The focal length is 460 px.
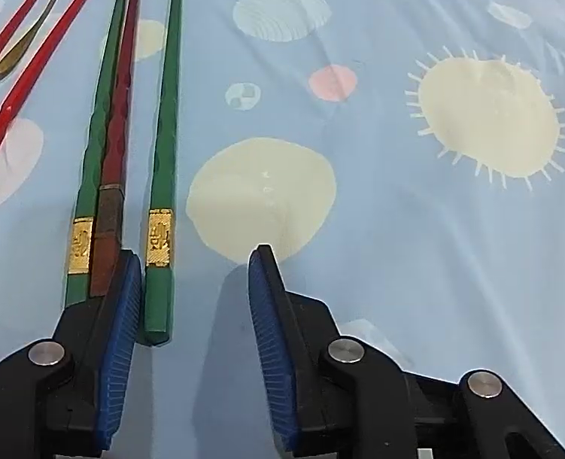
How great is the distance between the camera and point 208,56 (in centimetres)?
18.3

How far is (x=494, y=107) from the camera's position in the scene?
0.162 metres

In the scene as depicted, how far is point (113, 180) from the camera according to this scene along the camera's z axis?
0.143 meters

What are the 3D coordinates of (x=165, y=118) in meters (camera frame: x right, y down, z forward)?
(-0.042, -0.040, 0.162)

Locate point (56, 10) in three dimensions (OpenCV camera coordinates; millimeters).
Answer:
(-123, -119, 215)

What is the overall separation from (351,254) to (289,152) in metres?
0.043

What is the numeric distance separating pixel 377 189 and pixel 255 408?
75mm

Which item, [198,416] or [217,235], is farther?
[217,235]

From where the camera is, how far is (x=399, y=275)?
12.9cm

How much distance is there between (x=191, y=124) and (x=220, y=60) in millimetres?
38

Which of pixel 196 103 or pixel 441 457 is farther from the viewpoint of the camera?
pixel 196 103

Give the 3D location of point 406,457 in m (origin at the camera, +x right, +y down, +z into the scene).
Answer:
(0.020, 0.034, 0.062)

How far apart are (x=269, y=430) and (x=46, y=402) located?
5.7cm

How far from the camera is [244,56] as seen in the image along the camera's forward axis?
18.2 centimetres

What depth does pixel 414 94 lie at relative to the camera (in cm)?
16.7

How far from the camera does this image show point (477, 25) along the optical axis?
189mm

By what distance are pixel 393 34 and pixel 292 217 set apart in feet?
0.339

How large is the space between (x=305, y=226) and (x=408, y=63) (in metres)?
0.088

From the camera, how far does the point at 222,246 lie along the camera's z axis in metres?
0.136

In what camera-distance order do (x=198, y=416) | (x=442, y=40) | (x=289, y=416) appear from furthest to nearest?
(x=442, y=40) → (x=198, y=416) → (x=289, y=416)

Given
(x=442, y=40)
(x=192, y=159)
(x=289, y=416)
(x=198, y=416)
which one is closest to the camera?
(x=289, y=416)

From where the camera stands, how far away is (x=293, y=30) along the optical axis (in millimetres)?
190

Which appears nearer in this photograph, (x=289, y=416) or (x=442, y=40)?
(x=289, y=416)
